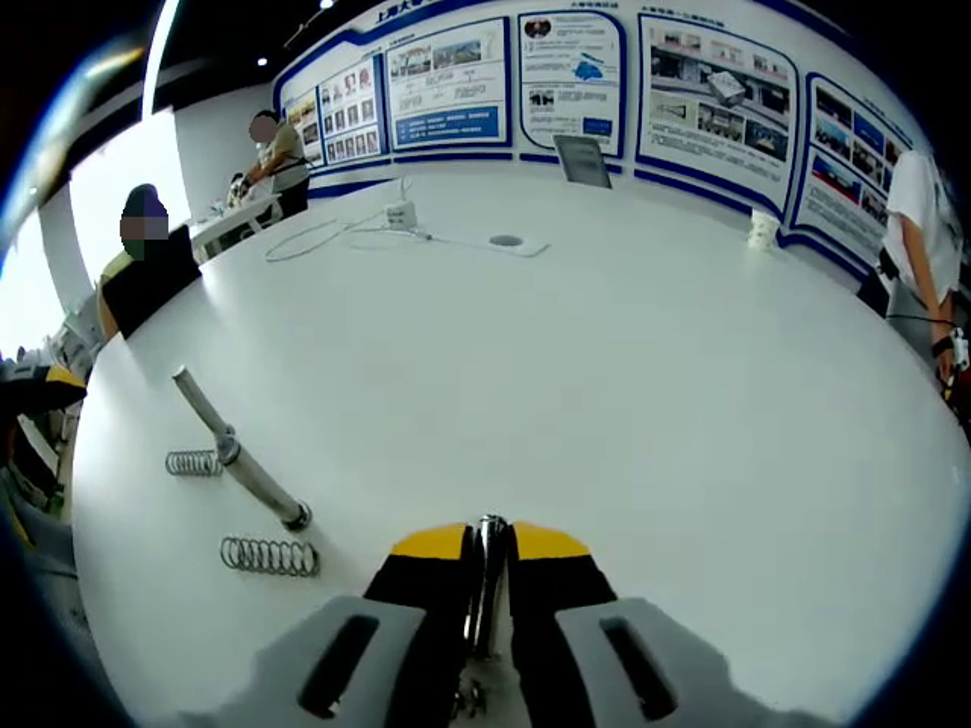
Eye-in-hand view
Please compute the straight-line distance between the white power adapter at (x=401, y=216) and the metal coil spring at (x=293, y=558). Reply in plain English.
As the crow flies, the white power adapter at (x=401, y=216) to the metal coil spring at (x=293, y=558) is 42.0 centimetres.
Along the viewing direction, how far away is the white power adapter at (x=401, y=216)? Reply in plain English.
The distance from the camera to the white power adapter at (x=401, y=216) is 39.2 centimetres.
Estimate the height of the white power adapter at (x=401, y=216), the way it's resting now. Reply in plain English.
The white power adapter at (x=401, y=216) rises 4.0 centimetres from the table.
